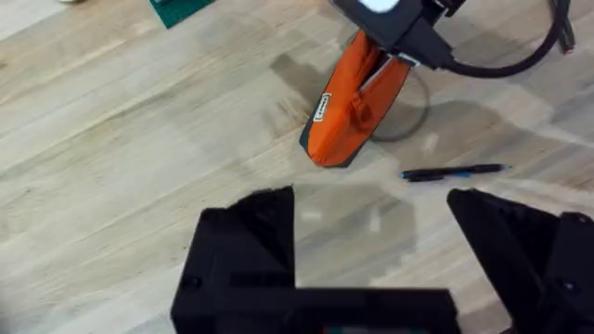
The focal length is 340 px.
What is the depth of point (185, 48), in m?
0.49
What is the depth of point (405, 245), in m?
0.45
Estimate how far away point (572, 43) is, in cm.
46.1
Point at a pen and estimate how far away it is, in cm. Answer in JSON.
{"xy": [455, 172], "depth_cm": 44.9}
